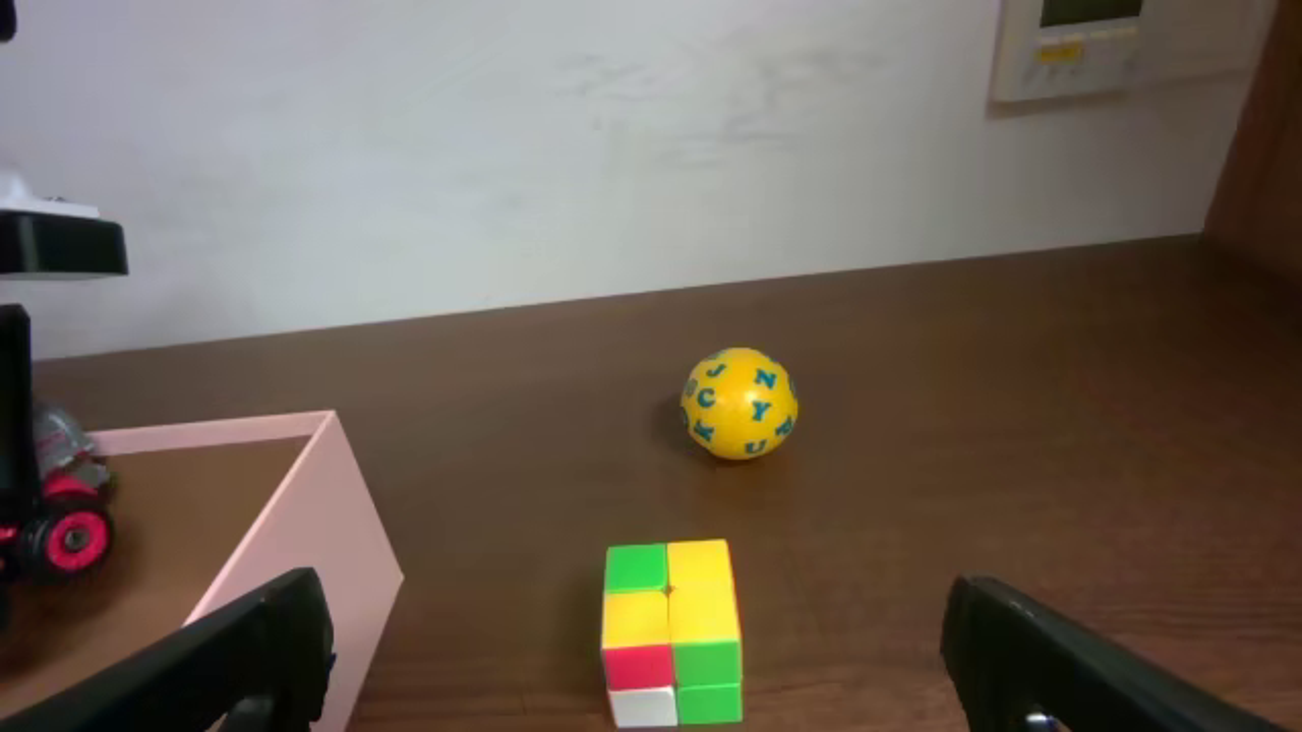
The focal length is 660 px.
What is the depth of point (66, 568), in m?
0.26
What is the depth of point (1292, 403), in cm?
39.2
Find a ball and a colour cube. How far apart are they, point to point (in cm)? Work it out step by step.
Ball: at (739, 393), depth ≈ 35.6 cm
Colour cube: at (672, 629), depth ≈ 23.4 cm
Offset in the image plane ≈ 8.8 cm
Depth offset = 35.6 − 23.4 = 12.2 cm
Straight-line distance = √(offset in the image plane² + depth offset²) = √(8.8² + 12.2²) = 15.0 cm
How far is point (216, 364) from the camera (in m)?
0.58
